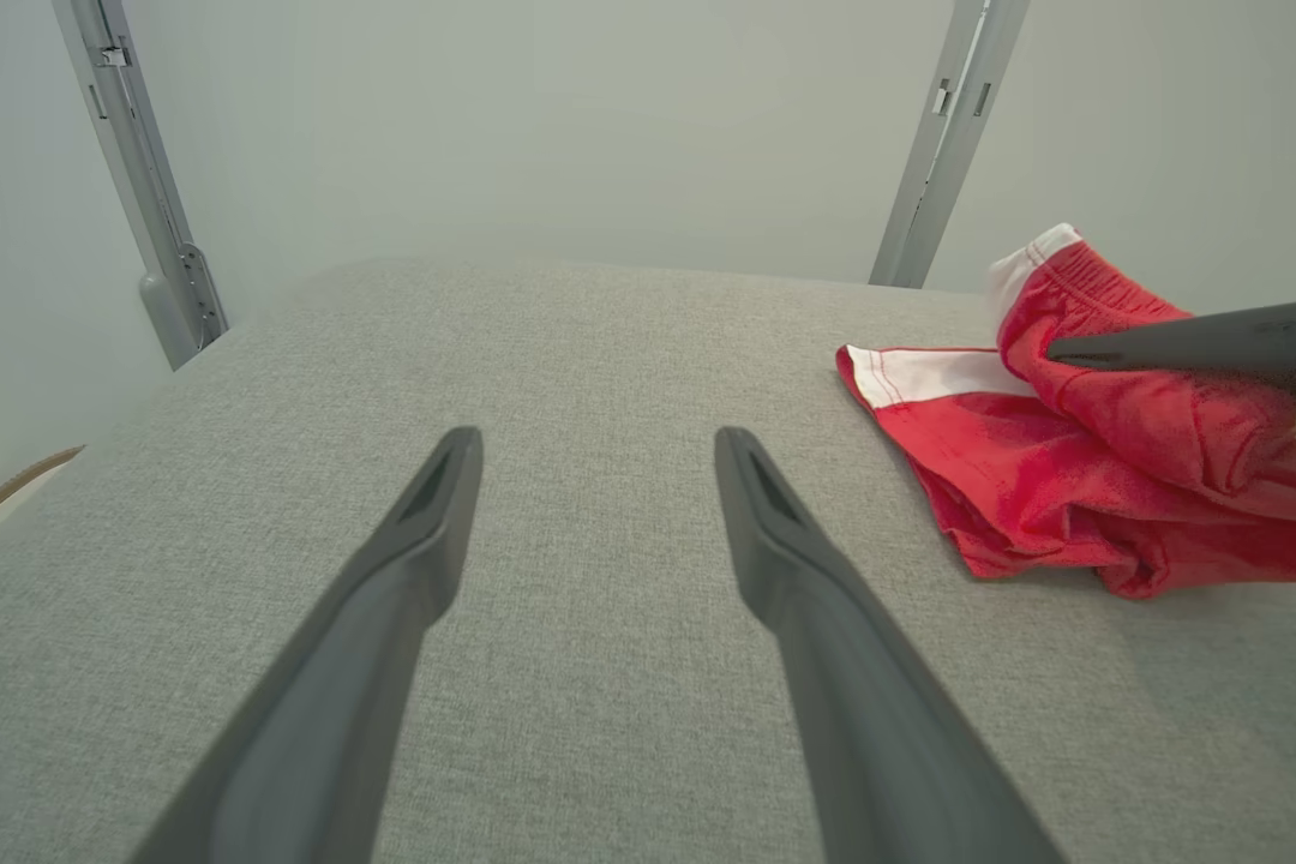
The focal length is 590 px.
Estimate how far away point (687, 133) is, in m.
0.708
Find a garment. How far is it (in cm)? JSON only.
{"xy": [1003, 480], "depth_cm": 23.9}
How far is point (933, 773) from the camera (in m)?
0.055
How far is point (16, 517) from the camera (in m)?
0.266
